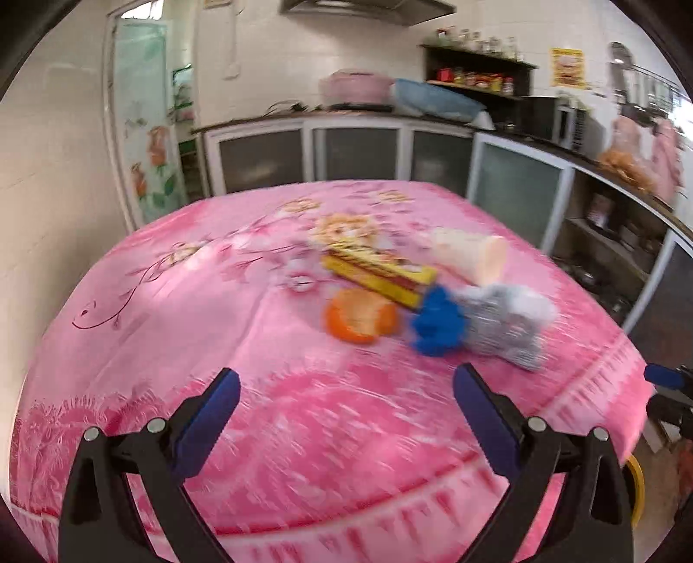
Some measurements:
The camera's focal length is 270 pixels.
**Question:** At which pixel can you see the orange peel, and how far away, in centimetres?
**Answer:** (361, 315), 23.4 centimetres

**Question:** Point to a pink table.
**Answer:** (173, 303)

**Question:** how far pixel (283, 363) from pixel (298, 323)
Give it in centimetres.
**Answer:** 4.9 centimetres

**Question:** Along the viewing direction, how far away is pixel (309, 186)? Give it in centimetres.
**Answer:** 60.6 centimetres

